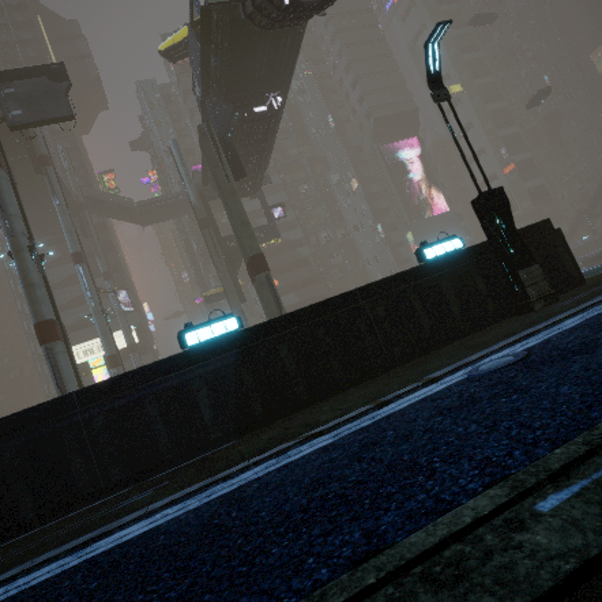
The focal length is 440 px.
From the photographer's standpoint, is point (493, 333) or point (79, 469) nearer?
point (79, 469)

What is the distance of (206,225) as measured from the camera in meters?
39.3

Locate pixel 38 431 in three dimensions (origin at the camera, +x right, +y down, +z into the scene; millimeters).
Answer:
(-4581, 2281, 7833)

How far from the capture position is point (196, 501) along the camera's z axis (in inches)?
179

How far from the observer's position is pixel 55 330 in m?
20.6

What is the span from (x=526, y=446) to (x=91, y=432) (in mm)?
7653

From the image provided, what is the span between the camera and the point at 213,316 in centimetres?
6295

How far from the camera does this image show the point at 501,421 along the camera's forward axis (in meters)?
3.04

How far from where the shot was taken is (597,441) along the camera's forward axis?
2123 mm

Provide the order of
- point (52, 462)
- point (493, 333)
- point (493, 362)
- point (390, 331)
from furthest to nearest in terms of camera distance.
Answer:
point (390, 331) → point (493, 333) → point (52, 462) → point (493, 362)

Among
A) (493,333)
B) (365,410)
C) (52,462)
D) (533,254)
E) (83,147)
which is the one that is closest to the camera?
(365,410)

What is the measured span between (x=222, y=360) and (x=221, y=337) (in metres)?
0.51

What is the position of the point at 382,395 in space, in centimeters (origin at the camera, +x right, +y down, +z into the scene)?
(123, 143, 653)

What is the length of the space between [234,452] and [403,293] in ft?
17.1

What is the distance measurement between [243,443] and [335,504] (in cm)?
514

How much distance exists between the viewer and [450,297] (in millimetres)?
10119

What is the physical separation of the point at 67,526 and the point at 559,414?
6774mm

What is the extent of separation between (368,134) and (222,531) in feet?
254

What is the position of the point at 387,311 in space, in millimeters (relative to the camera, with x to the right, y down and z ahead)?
(1954, 229, 9707)

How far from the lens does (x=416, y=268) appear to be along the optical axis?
404 inches

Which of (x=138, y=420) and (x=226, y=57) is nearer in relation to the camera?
(x=138, y=420)

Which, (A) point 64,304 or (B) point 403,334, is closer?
(B) point 403,334

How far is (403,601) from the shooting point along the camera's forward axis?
5.06 ft
